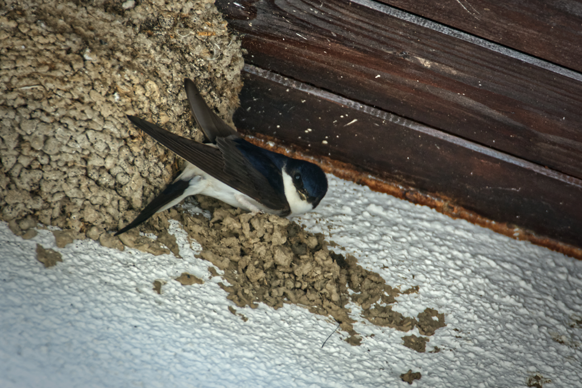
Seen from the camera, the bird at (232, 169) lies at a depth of 27.5 cm.
